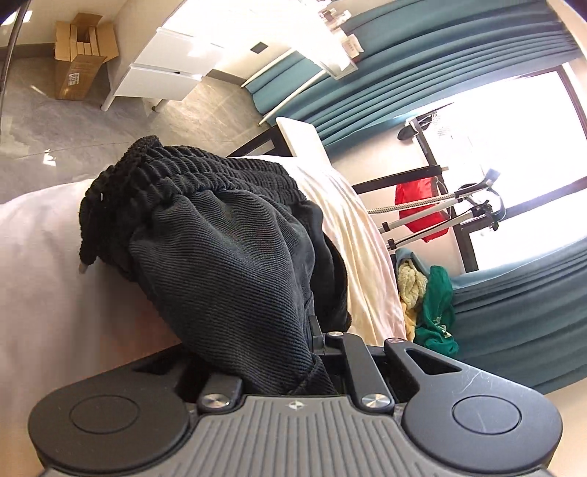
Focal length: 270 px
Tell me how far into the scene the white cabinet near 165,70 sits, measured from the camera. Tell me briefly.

Somewhere near 78 centimetres.

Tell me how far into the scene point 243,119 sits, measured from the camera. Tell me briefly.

Somewhere near 167 centimetres.

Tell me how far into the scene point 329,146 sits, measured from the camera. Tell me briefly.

Somewhere near 171 centimetres.

